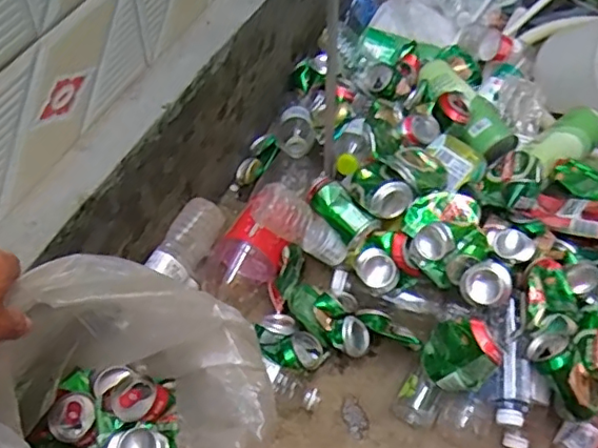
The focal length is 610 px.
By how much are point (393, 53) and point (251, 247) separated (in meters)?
0.537

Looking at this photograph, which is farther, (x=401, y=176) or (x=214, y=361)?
(x=401, y=176)

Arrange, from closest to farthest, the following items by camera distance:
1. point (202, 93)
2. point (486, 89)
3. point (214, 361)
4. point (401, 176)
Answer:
1. point (214, 361)
2. point (202, 93)
3. point (401, 176)
4. point (486, 89)

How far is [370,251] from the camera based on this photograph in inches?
34.56

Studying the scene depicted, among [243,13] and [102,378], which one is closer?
[102,378]

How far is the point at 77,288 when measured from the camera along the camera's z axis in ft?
1.645

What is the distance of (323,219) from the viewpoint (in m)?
0.901

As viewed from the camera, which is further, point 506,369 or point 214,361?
point 506,369

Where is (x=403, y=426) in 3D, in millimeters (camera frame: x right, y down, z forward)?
(146, 283, 846)

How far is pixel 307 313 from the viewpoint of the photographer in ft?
2.844

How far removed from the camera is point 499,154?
1023 millimetres

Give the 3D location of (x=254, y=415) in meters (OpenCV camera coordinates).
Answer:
(-0.039, 0.165, 0.522)

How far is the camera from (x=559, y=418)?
0.829m

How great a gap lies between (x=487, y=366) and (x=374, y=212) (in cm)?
25.9

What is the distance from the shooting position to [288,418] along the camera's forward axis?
835mm

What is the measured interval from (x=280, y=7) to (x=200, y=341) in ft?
1.926

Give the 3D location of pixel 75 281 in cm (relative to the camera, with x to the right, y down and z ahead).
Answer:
(-18.7, 4.8, 50.7)

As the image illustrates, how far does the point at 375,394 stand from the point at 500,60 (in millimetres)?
722

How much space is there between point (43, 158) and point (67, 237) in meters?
0.085

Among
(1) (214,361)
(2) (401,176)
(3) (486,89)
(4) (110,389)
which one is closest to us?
(1) (214,361)

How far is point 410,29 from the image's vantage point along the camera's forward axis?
1.351 meters

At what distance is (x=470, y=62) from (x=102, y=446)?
96.8 cm

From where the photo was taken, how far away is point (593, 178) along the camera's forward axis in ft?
3.120
